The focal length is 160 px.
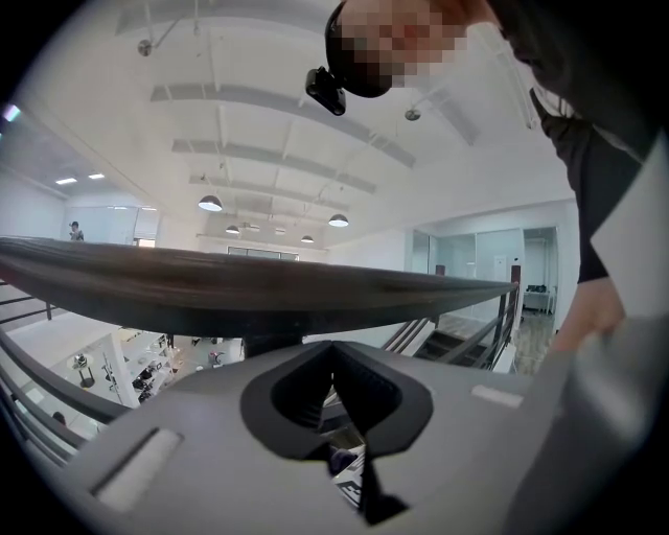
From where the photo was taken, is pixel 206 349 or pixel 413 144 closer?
pixel 413 144

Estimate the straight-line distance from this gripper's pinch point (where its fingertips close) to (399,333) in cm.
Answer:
207.4

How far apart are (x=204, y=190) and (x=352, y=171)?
3759 mm

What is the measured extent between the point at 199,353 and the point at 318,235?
570.7cm

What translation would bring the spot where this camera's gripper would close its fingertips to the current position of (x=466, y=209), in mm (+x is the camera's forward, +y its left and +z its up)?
(1596, -1847, 830)

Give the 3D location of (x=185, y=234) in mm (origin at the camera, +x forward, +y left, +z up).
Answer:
(3451, 4086, 884)

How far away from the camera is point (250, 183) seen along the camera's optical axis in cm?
333.0

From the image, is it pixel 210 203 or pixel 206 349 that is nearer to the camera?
pixel 210 203

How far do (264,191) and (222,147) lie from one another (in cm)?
145.4

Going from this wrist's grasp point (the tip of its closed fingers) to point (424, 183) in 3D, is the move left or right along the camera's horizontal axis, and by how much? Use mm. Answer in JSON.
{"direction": "right", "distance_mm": 1599}

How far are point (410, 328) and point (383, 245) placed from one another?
2.025 meters

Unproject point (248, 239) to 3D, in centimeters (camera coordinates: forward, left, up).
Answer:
(505.8, 287.3, 90.9)

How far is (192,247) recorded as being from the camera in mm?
4055

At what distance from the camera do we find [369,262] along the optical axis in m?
3.811

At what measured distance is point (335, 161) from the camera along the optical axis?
9.043ft

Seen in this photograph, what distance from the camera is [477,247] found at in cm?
270.9

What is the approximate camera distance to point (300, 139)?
221.5 cm

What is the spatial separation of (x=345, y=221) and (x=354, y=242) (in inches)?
58.73

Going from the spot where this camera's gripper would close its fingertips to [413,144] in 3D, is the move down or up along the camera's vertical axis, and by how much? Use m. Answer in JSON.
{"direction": "up", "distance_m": 2.091}

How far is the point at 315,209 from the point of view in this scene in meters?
4.551

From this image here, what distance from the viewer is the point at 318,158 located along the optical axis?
8.802 ft

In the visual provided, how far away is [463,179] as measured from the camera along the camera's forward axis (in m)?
1.699

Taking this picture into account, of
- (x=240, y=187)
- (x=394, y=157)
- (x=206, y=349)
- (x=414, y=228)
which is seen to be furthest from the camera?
(x=206, y=349)

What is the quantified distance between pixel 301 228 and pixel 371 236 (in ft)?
9.499

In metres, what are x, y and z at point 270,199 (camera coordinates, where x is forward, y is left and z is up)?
(4.066, 1.711, 1.880)

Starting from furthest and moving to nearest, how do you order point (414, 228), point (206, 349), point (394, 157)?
1. point (206, 349)
2. point (414, 228)
3. point (394, 157)

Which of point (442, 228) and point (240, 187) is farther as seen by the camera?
point (240, 187)
